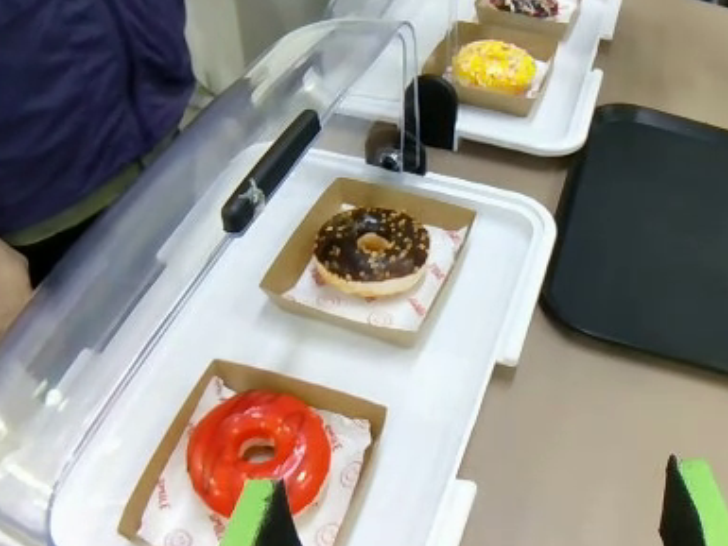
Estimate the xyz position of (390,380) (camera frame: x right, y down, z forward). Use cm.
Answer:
(1.8, 7.7, 48.8)

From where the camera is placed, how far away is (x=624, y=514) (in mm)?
410

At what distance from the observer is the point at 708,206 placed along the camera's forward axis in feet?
2.01

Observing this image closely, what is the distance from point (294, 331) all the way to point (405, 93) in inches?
9.26

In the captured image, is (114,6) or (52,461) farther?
(114,6)

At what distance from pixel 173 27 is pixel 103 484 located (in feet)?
1.46

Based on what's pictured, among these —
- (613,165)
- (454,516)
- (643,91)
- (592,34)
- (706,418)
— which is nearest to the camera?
(454,516)

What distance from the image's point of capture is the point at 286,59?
460 mm

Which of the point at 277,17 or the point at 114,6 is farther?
the point at 277,17

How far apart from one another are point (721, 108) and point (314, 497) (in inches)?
25.84

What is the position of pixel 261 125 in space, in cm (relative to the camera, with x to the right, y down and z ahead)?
(-6.1, -8.7, 39.8)

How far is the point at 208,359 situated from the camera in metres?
0.51

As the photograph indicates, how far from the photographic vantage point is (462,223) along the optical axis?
1.891 ft

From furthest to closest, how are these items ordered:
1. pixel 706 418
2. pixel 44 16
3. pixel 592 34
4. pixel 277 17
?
1. pixel 277 17
2. pixel 592 34
3. pixel 44 16
4. pixel 706 418

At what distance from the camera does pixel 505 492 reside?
42.8 centimetres

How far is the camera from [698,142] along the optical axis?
2.239 feet

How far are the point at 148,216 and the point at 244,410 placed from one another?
0.476ft

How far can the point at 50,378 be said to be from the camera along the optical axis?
11.11 inches

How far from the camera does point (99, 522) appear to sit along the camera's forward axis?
1.362 ft

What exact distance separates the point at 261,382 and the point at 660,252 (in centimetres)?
36.4

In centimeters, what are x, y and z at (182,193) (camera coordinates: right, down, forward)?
(-9.9, -4.3, 36.3)

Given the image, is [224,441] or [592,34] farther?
[592,34]

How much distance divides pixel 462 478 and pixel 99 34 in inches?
18.88
